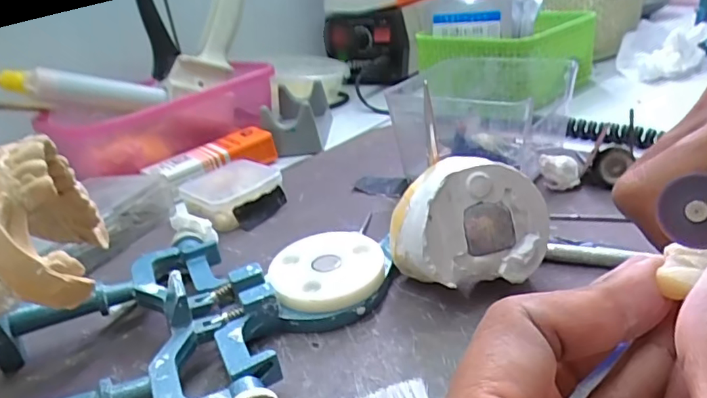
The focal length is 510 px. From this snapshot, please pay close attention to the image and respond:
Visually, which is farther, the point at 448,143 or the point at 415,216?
the point at 448,143

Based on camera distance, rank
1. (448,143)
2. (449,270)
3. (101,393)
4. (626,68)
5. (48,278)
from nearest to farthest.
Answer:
(48,278), (101,393), (449,270), (448,143), (626,68)

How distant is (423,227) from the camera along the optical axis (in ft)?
0.705

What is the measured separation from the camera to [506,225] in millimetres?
223

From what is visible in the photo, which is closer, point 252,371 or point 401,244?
point 252,371

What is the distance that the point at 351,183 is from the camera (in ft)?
1.198

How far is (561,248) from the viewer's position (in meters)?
0.247

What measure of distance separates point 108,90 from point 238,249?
20.1 centimetres

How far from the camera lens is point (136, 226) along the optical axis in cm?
33.0

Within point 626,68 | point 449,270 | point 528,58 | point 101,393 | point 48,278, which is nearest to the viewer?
point 48,278

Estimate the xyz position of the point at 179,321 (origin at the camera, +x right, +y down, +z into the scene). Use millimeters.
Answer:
(-72, 51, 213)

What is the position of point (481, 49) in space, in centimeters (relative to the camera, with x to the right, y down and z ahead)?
(11.2, -13.2, 45.3)

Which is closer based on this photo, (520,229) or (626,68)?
(520,229)

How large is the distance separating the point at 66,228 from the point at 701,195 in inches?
8.44

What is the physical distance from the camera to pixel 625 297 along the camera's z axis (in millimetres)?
117

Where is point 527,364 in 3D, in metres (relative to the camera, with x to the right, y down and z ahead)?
(0.037, 0.035, 0.109)

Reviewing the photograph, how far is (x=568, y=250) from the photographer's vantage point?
0.245m

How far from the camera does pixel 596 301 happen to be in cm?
11.7

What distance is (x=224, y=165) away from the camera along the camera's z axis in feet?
1.251

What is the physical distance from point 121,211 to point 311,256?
142 mm

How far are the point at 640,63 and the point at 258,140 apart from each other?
36.0cm

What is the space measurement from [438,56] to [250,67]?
0.584 ft
